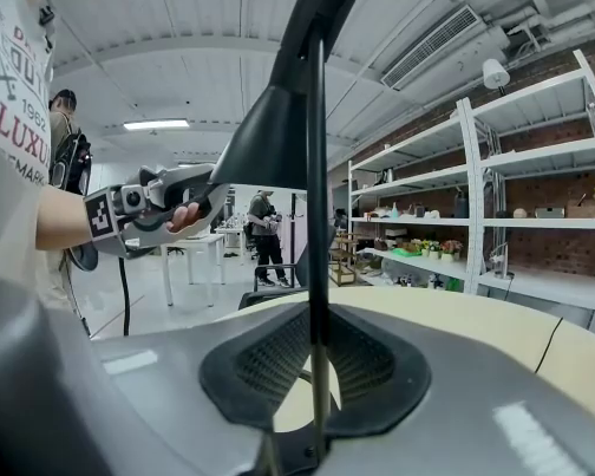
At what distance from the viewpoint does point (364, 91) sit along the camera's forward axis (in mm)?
1937

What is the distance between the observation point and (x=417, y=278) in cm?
200.6

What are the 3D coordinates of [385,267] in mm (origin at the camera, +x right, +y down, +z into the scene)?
(1314, 468, 2482)

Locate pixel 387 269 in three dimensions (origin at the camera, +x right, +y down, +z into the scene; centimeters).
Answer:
(132.1, 49.5, 241.9)

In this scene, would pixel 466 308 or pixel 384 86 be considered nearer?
pixel 466 308

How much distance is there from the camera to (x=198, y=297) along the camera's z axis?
2167mm

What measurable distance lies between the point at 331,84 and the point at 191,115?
8.364 feet

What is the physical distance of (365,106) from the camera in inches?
90.89

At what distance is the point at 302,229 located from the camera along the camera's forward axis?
2160mm

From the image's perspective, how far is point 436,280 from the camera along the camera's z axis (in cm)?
143.4

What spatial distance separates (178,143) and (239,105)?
2.433 m

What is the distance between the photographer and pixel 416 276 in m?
2.031

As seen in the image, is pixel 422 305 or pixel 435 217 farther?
pixel 435 217

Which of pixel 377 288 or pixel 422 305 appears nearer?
pixel 422 305

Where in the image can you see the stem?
[318, 157]

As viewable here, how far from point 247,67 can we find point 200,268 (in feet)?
11.110

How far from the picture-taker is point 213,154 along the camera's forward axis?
4680 mm

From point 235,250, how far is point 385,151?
4.204 m
